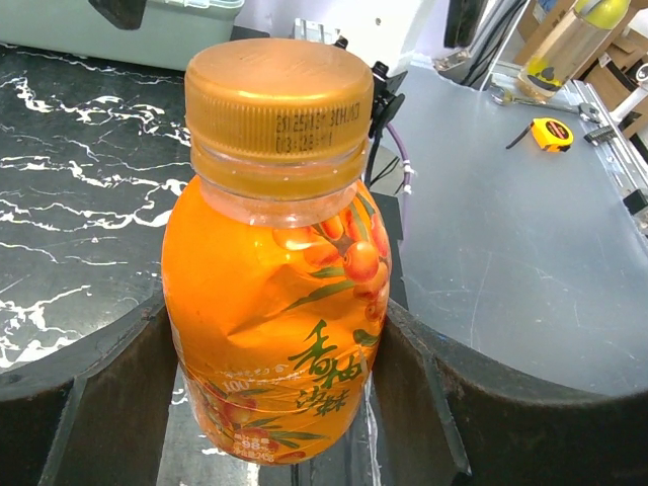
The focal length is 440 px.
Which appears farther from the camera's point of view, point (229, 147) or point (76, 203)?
point (76, 203)

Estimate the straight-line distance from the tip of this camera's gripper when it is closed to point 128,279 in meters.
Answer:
0.283

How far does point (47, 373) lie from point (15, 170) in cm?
42.9

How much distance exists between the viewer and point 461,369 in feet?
0.275

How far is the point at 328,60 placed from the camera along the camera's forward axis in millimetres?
93

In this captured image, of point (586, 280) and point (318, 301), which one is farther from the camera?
point (586, 280)

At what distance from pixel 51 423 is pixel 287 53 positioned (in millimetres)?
83

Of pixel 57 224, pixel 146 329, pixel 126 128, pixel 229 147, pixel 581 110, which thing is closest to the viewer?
pixel 229 147

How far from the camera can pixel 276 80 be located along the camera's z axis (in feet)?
0.268

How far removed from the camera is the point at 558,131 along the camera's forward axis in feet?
2.340

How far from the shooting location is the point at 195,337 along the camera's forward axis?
10.5 cm

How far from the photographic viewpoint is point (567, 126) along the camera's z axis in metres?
0.778

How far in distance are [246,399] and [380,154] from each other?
503mm

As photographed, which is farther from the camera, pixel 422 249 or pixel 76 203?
pixel 422 249

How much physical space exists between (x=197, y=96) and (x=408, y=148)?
560mm

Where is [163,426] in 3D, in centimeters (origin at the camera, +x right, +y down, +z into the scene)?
(-4.6, 5.3, 12.1)

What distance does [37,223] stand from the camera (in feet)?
1.255

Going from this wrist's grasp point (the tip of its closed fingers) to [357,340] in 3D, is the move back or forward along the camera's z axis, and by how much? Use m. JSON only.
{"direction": "back", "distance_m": 0.035}

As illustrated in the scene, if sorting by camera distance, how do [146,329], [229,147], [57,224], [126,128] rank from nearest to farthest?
[229,147] → [146,329] → [57,224] → [126,128]

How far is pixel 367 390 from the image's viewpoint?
0.396m

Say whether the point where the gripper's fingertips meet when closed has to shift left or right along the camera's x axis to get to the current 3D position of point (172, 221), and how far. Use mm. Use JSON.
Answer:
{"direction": "left", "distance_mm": 21}

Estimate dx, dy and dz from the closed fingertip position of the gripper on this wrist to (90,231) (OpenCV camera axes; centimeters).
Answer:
(-20.5, -3.0, 24.7)

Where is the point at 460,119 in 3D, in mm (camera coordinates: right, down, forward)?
(206, -188, 691)

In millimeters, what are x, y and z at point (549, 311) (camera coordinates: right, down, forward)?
(256, 78, 524)

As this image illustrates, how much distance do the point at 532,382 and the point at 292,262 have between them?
1.93 inches

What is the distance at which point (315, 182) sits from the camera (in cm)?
8.8
